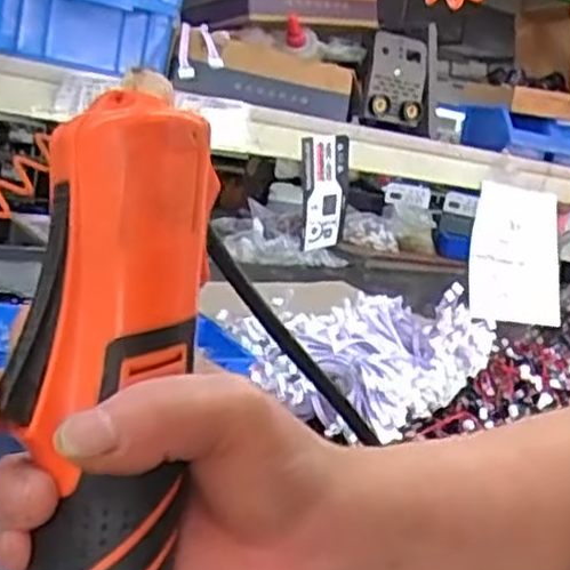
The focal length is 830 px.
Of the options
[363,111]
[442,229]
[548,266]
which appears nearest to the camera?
[363,111]

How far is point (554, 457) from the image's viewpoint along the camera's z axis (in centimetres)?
31.0

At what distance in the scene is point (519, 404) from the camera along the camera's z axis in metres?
1.176

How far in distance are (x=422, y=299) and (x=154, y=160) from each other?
2.473 metres

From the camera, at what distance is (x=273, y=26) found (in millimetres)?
1011

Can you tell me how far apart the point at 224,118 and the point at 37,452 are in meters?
0.813

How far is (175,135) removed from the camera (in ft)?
0.787

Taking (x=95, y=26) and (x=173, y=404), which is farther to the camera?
(x=95, y=26)

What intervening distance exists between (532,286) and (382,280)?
126.9cm

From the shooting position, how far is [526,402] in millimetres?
1189

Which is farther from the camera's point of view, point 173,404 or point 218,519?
point 218,519

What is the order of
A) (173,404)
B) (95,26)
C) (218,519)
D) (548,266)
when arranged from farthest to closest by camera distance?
(548,266)
(95,26)
(218,519)
(173,404)

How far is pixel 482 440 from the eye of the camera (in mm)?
311

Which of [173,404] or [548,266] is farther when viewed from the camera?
[548,266]

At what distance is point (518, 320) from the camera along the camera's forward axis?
1.245 m

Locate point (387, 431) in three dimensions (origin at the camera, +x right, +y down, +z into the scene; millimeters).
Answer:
(126, 177, 1016)

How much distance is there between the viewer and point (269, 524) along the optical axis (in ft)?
0.799

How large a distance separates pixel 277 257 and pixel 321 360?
1294 mm

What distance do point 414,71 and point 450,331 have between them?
0.366m

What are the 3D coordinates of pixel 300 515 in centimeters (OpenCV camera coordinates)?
(0.5, 6.7, 24.7)

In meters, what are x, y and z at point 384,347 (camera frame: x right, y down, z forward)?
(0.131, 0.082, 1.093)

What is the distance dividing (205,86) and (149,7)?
105 mm

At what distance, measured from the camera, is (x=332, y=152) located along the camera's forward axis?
109.9cm
